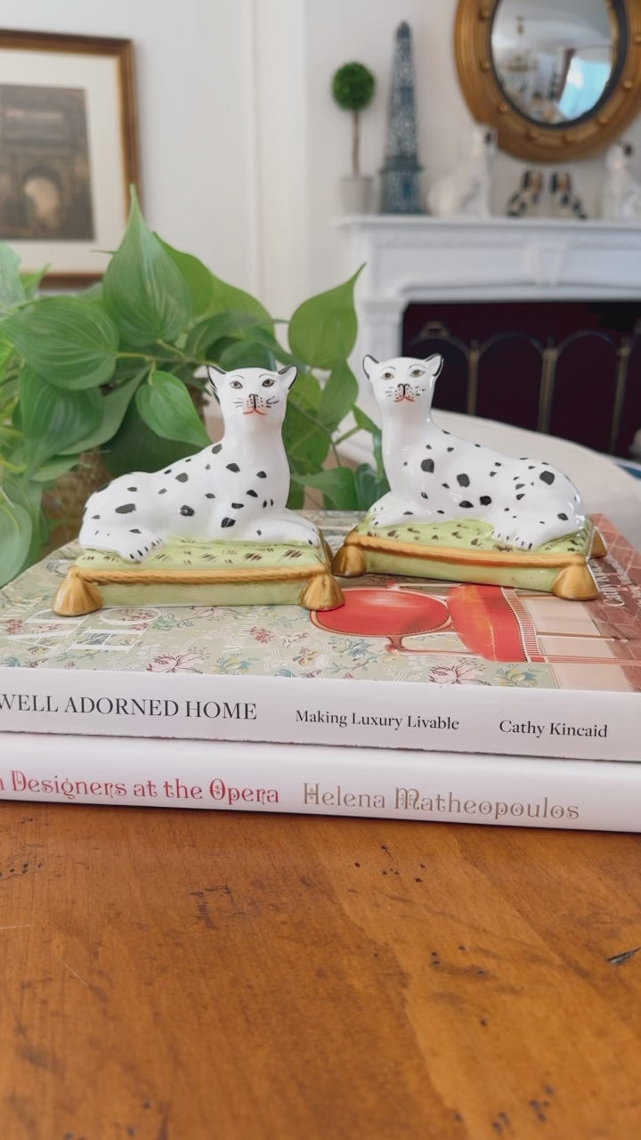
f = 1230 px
**Estimate the distance that separates the black decorative object on mantel at (401, 135) and point (196, 973). In feet, please. No need to be exact. Number only.**
8

**Which is farther from the spot the photo was taken from, the green houseplant at (355, 101) or the green leaf at (145, 286)?**
green houseplant

**How far into the scene is the black decorative object on mantel at (401, 135), counting from the camera in feet? No need to be exact. Number only.**
9

**Which of point (196, 973) and point (540, 223) is the camera farther from?**
point (540, 223)

**Need depth of point (59, 147) from the camera. In feet, please. No need to be exact. Number only.**
9

**What's the distance from my viewpoint to point (453, 120) in feet? No need to be exact. Number only.**
9

**what is distance between the green houseplant at (355, 101) and the green leaf at (145, 286)
In feet, please. No need to be exact. Number only.**
7

